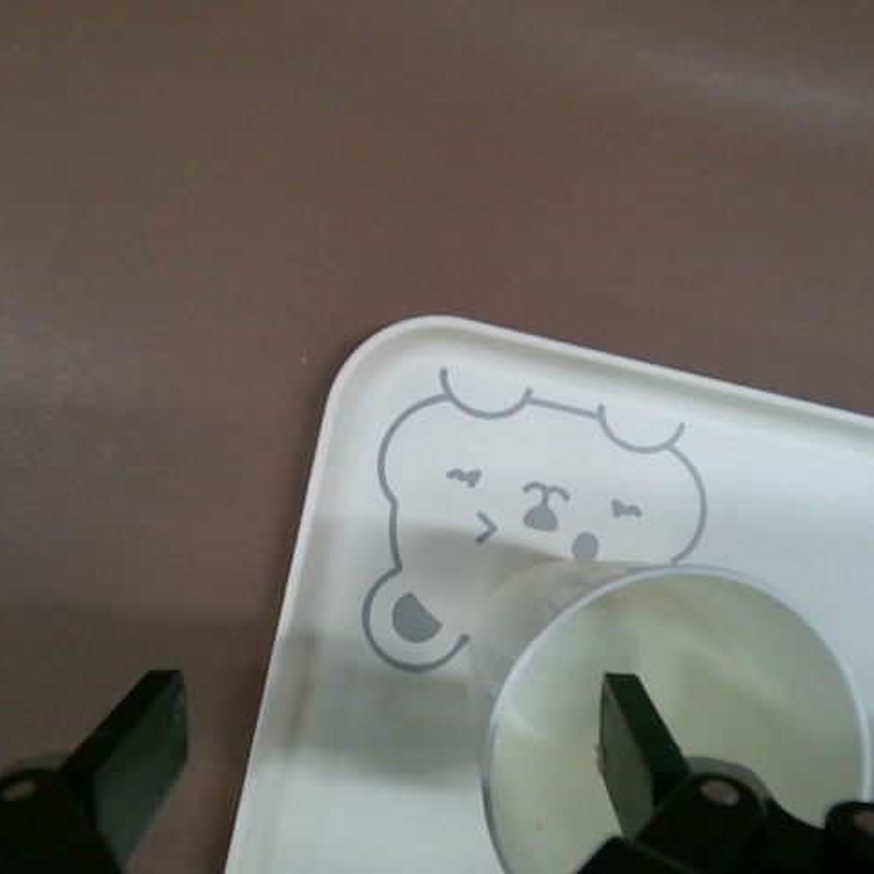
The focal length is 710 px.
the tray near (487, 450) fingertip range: 8.1 cm
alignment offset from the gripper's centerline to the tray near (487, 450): right by 2.5 cm / up by 5.6 cm
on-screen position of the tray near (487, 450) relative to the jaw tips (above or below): above
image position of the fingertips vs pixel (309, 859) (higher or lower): higher
